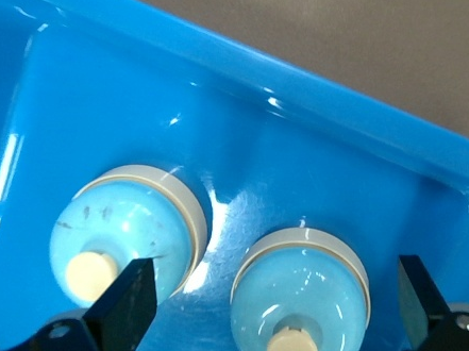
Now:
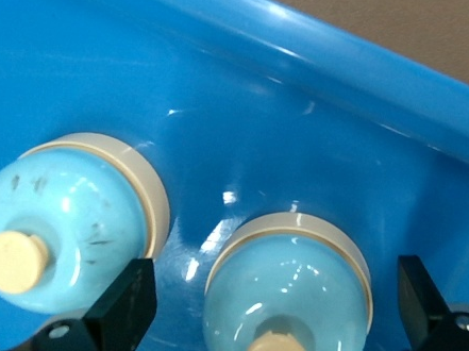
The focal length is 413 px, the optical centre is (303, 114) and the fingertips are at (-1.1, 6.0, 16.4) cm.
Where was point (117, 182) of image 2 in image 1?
[165, 206]
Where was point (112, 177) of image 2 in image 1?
[160, 201]
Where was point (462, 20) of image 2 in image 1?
[441, 67]
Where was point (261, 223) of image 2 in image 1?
[276, 238]
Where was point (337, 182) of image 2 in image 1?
[338, 201]
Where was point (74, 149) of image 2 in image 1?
[128, 180]
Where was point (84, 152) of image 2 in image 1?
[135, 183]
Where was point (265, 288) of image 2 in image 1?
[282, 292]
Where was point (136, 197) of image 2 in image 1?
[181, 217]
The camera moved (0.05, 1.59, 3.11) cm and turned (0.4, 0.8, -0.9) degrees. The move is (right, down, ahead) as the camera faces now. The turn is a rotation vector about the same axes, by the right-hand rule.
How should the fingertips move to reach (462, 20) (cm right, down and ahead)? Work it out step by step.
Match in image 1: (441, 67)
Lens distortion: small
With the camera's turn undone = (441, 67) rotated by (-0.4, -0.8, 0.9) degrees = (435, 72)
Parallax in y = 72 - 20 = 52 px
Pixels from centre = 72 - 114 = -42 px
Depth = (focal length × move down - pixels from centre × move ahead) / parallax = (413 × 1.59 - (-42) × 3.11) / 52 = (656.67 - (-130.62)) / 52 = 787.29 / 52 = 15.1 cm
Right of the camera = (x - centre x) × depth / focal length = (462 - 303) × 15.1 / 413 = 5.8 cm
Down from the camera = (y - centre y) × depth / focal length = (20 - 114) × 15.1 / 413 = -3.4 cm
From the fingertips = (right, down, depth) - fingertips = (5.8, -3.4, 15.1) - (-1.1, 6.0, 16.4) = (6.9, -9.4, -1.3) cm
Between the fingers? no
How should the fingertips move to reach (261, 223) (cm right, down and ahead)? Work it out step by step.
Match in image 1: (276, 238)
Lens distortion: small
With the camera's turn undone = (276, 238) rotated by (-0.4, -0.8, 0.9) degrees = (268, 241)
Parallax in y = 241 - 223 = 18 px
Pixels from centre = 241 - 114 = 127 px
Depth = (focal length × move down - pixels from centre × move ahead) / parallax = (413 × 1.59 - 127 × 3.11) / 18 = (656.67 - 394.97) / 18 = 261.7 / 18 = 14.5 cm
Right of the camera = (x - centre x) × depth / focal length = (261 - 303) × 14.5 / 413 = -1.5 cm
Down from the camera = (y - centre y) × depth / focal length = (223 - 114) × 14.5 / 413 = 3.8 cm
From the fingertips = (right, down, depth) - fingertips = (-1.5, 3.8, 14.5) - (-1.1, 6.0, 16.4) = (-0.4, -2.2, -1.9) cm
Between the fingers? no
